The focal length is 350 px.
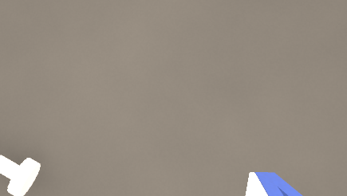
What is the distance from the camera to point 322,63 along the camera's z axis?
14.9 centimetres

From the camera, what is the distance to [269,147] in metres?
0.15

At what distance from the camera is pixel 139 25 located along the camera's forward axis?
0.14 metres

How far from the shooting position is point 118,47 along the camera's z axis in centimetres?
14.3

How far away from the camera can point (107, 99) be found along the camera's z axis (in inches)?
5.60

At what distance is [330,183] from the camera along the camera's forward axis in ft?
0.48
